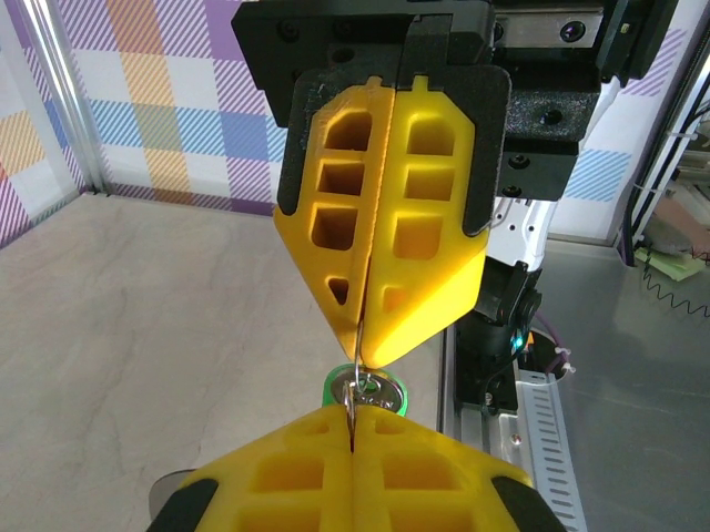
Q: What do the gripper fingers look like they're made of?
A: They seem to be made of moulded or 3D-printed plastic.
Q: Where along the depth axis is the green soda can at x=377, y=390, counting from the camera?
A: I'd estimate 105 millimetres.
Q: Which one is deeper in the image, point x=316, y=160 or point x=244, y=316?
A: Point x=244, y=316 lies farther out.
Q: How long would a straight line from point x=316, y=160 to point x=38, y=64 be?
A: About 906 millimetres.
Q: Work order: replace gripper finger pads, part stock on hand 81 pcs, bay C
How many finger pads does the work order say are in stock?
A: 81 pcs
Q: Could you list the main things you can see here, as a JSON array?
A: ["yellow gripper fingers", "black gripper mount", "can with a green rim", "thin metal wire or hook", "checked patterned wall covering", "pale work surface", "black cables"]
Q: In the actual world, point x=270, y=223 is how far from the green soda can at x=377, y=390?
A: It's about 712 millimetres.
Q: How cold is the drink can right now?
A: Can't tell from a photo.
